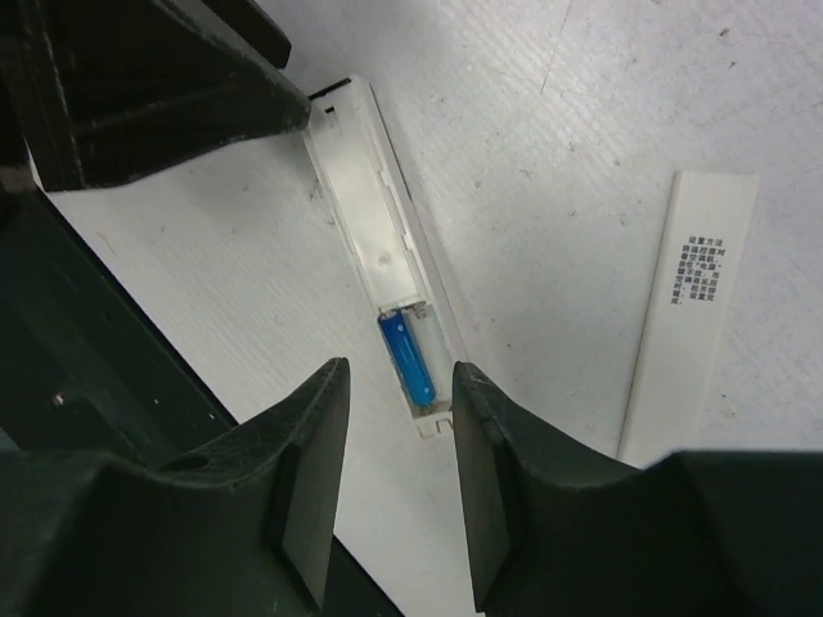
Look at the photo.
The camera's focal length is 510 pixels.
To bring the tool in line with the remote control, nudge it left.
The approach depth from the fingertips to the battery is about 3.7 centimetres.
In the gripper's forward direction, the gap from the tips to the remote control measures 8.0 centimetres.
